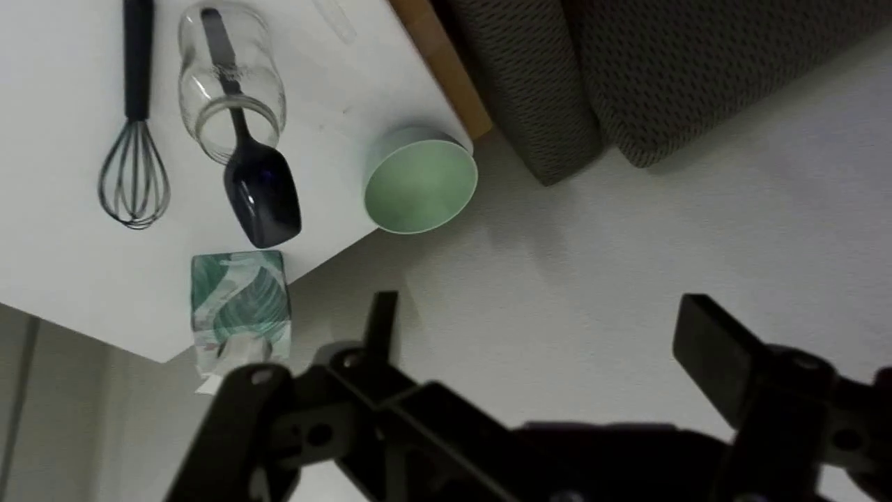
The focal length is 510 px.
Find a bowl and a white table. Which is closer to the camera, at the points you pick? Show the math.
Bowl: at (422, 186), depth ~ 69.2 cm
White table: at (62, 174), depth ~ 55.1 cm
Compare the depths: 55.1 < 69.2
Closer: white table
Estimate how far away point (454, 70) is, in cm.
64.5
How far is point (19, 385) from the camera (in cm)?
111.2
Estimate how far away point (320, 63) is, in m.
0.548
